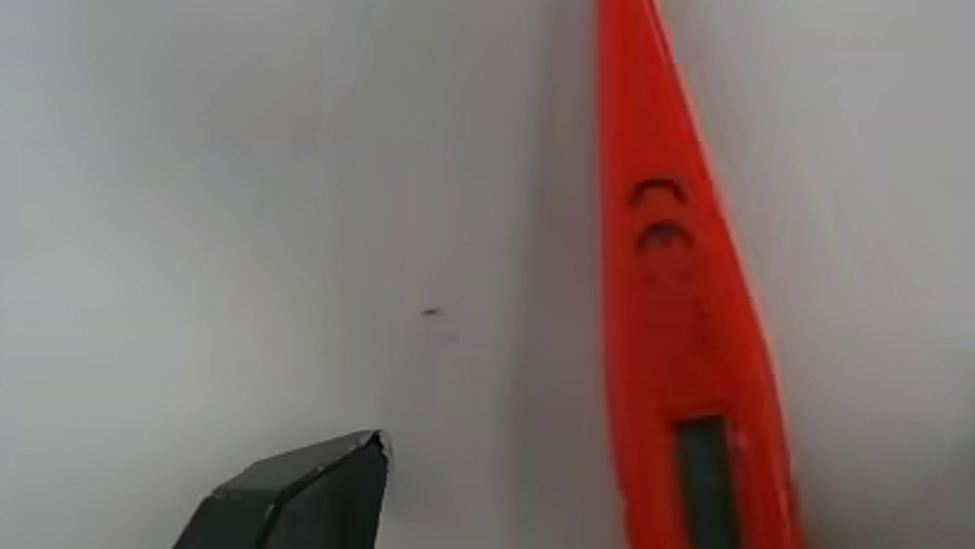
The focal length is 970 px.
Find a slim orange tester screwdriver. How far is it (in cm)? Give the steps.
Position in the image: (696, 487)
Edges: (612, 417), (773, 392)
Size in pixels = sqrt((773 - 612)^2 + (417 - 392)^2) = 163 px
Actual size ≈ 1.6 cm
Depth = focal length * actual size / size in pixels = 970 * 1.6 / 163 = 9.5 cm
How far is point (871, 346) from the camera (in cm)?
10.2
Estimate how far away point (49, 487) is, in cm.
10.3
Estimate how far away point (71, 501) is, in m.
0.10
